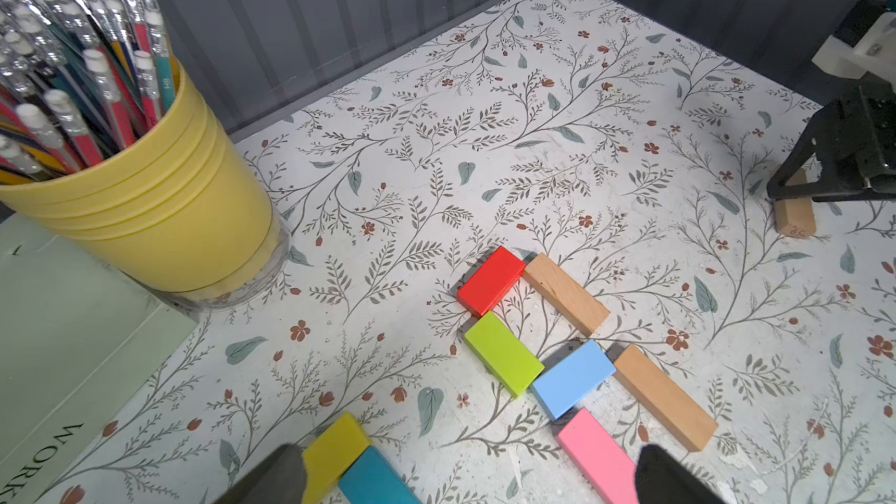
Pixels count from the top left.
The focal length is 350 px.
Operator: how long the light blue block at (x=563, y=385) in real life
A: 0.03 m
B: 0.06 m
C: 0.01 m
Robot: B
Operator: How wide is the lime green block at (x=515, y=366), for grasping purposes?
A: 0.02 m
B: 0.03 m
C: 0.06 m
Robot: B
Operator: Give me a length estimate for the lime green block at (x=515, y=366).
A: 0.06 m
B: 0.10 m
Robot: A
Operator: How far from the lime green block at (x=515, y=366) is the light blue block at (x=563, y=385)?
A: 0.07 m
B: 0.04 m
Robot: B
Operator: Which is closest to the camera between the red block at (x=501, y=270) and the light blue block at (x=563, y=385)?
A: the light blue block
B: the red block
Robot: A
Operator: Estimate the camera's range to the yellow block at (x=341, y=444).
A: 0.24 m
B: 0.12 m
Robot: A
